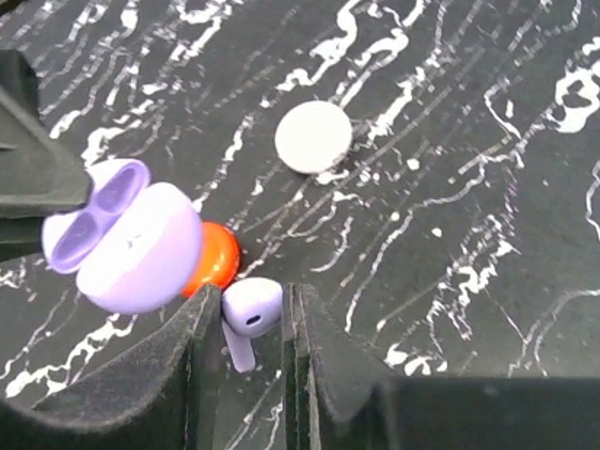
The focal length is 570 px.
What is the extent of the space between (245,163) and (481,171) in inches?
6.16

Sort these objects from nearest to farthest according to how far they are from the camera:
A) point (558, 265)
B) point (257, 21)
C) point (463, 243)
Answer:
1. point (558, 265)
2. point (463, 243)
3. point (257, 21)

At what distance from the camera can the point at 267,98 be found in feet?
1.37

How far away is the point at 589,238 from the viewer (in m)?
0.29

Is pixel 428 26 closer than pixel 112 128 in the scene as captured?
Yes

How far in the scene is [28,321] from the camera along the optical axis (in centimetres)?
40.4

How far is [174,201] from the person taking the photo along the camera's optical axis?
0.661 feet

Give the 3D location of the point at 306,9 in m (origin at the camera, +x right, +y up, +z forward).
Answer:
(0.005, 0.167, 0.445)

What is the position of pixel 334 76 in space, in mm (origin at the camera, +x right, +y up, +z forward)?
(24, 104, 404)

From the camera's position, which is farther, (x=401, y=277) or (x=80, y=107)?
(x=80, y=107)

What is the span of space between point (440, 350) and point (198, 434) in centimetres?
23.4

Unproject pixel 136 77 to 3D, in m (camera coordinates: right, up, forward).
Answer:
(-0.139, 0.125, 0.483)

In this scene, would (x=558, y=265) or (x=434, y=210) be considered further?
(x=434, y=210)

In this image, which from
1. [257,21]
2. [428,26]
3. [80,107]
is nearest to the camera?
[428,26]

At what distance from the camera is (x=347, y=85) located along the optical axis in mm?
396

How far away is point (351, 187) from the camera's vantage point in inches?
14.09

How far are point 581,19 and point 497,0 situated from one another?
0.184 feet

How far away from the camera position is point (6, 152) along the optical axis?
0.20 m

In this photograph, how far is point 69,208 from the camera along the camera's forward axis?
187 mm

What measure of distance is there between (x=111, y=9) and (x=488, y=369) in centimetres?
47.0

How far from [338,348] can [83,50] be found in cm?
51.5

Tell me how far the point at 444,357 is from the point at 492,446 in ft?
0.90

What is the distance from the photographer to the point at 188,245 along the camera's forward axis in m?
0.21
